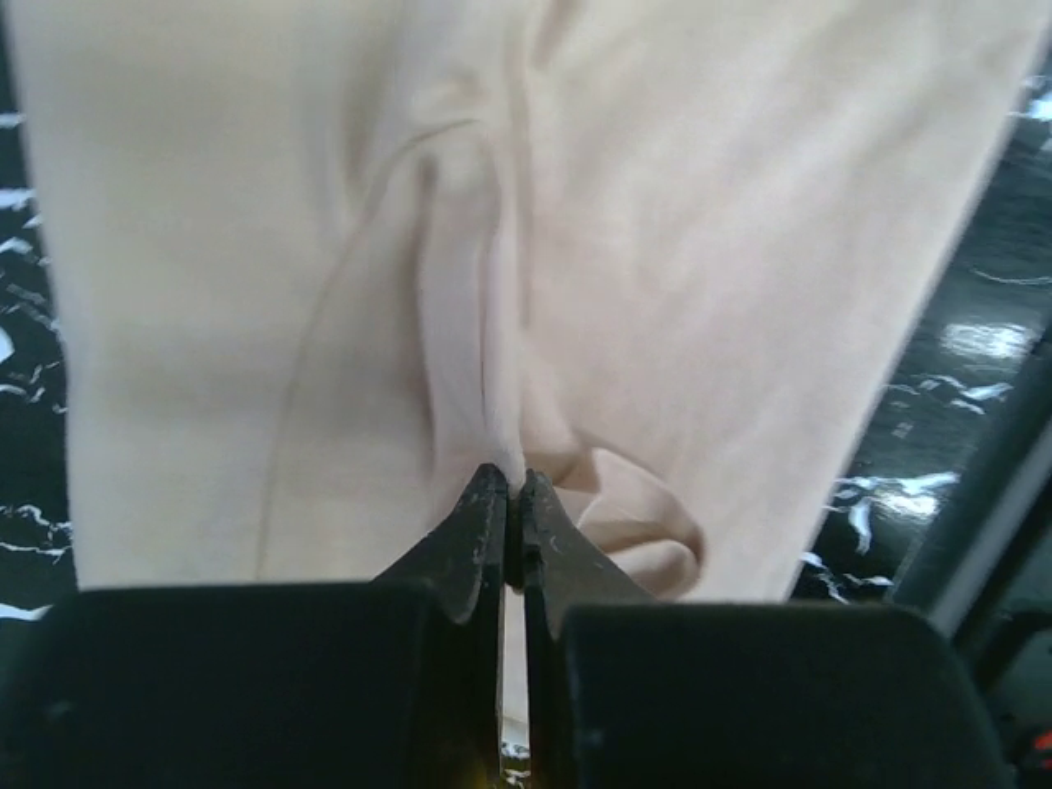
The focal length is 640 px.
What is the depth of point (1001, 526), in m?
0.23
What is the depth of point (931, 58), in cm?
15.3
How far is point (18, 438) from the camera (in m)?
0.20
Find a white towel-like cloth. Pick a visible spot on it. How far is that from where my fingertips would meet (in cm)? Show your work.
Where the fingertips would meet: at (520, 484), depth ~ 14.9 cm
White towel-like cloth: at (378, 247), depth ~ 16.3 cm
Ahead = object depth - fingertip depth = 16.3 - 14.9 = 1.4 cm
Right of the fingertips ~ -3.6 cm
Down from the fingertips ~ -5.8 cm
Distance = sqrt(ahead**2 + right**2 + down**2) = sqrt(1.4**2 + (-3.6)**2 + (-5.8)**2) = 7.0 cm
